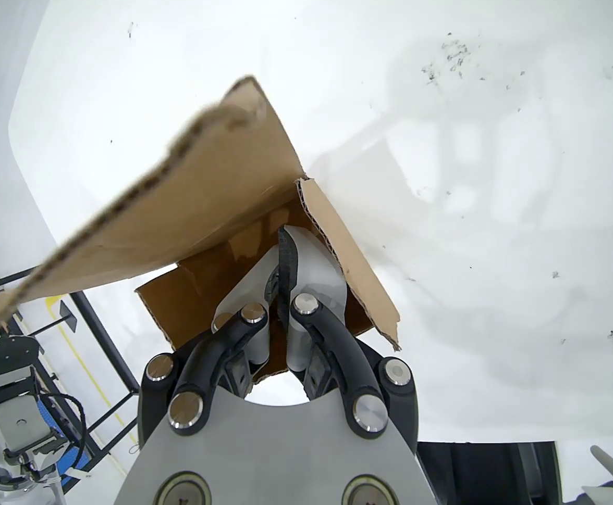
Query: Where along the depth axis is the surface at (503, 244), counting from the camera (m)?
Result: approximately 0.161 meters
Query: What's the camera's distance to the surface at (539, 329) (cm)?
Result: approximately 17.0 centimeters
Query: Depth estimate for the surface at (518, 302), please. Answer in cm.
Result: approximately 16.9 centimeters
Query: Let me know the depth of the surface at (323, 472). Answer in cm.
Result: approximately 5.2 centimeters
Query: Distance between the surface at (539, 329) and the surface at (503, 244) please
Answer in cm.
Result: approximately 6.5 centimeters
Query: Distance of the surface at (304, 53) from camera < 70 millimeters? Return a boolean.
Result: false
